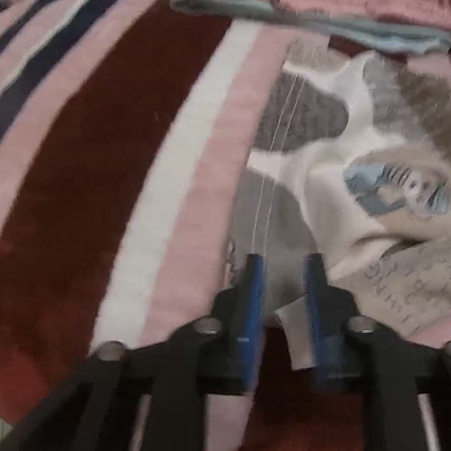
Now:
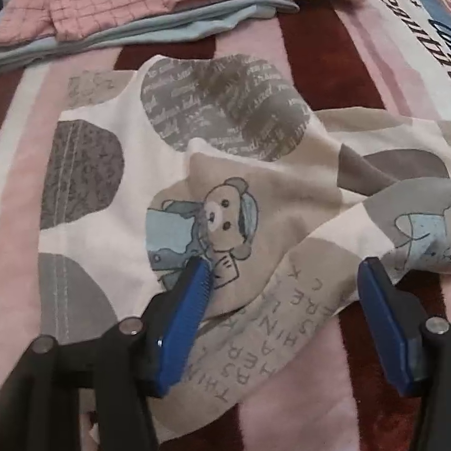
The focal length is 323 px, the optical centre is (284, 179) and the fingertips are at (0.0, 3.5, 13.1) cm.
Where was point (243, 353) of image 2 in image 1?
[426, 288]
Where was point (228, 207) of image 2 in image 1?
[427, 187]
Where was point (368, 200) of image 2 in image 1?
out of view
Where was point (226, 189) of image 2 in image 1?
[432, 176]
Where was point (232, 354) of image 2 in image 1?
[417, 285]
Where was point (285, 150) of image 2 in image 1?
out of view
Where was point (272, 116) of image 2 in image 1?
out of view
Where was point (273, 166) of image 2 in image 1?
out of view
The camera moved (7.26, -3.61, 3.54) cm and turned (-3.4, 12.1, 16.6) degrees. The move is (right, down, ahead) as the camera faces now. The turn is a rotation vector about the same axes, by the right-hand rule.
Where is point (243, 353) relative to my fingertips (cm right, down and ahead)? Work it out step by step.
Match in image 1: (426, 288)
Lens distortion: too large to triangulate
Depth by eye ≈ 12.1 cm
Right of the camera ≈ -1.7 cm
Down from the camera ≈ 7.3 cm
Offset = (right, down, depth) - fingertips = (-1.7, 7.3, 12.1) - (0.0, 3.5, 13.1) = (-1.7, 3.8, -1.0) cm
Between the fingers? no
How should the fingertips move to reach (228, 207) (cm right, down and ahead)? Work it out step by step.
Match in image 1: (427, 187)
Lens distortion: too large to triangulate
Depth by eye ≈ 15.2 cm
Right of the camera = (x - centre x) × depth / focal length = (228 - 284) × 15.2 / 323 = -2.6 cm
Down from the camera = (y - centre y) × depth / focal length = (207 - 179) × 15.2 / 323 = 1.3 cm
Offset = (right, down, depth) - fingertips = (-2.6, 1.3, 15.2) - (0.0, 3.5, 13.1) = (-2.6, -2.2, 2.1) cm
Between the fingers? no
